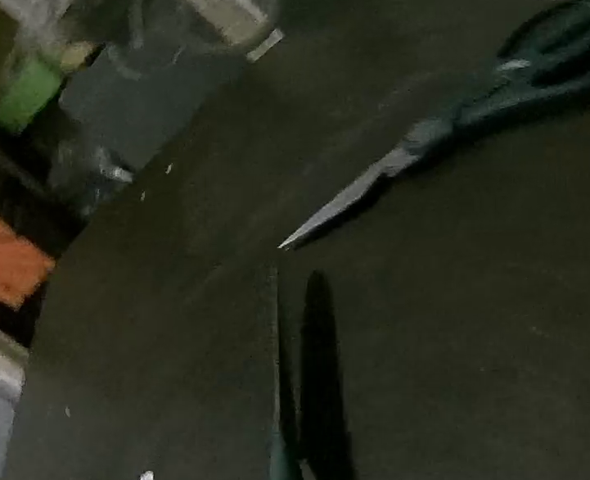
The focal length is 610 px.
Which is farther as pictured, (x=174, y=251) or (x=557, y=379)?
(x=174, y=251)

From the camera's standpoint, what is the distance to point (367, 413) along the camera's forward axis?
7.90 inches

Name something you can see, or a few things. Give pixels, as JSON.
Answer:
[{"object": "knife", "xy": [279, 387]}]

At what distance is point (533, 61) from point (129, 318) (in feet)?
1.019

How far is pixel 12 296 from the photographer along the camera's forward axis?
1811 millimetres

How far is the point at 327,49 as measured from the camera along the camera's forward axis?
1.733 ft

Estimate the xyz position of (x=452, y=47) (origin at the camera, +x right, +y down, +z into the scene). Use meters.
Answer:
(0.094, -0.121, 0.353)

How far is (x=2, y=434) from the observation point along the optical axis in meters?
1.099

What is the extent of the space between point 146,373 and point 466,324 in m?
0.211

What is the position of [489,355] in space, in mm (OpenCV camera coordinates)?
(61, 34, 181)

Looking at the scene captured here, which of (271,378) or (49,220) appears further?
(49,220)

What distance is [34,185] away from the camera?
72.39 inches

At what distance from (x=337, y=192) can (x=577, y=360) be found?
18.7 centimetres

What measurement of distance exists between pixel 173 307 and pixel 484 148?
21.4 centimetres

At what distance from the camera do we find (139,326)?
398 millimetres

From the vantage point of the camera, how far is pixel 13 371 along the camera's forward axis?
1054 millimetres

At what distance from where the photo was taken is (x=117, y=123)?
1.284 m

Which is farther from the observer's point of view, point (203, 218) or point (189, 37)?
point (189, 37)
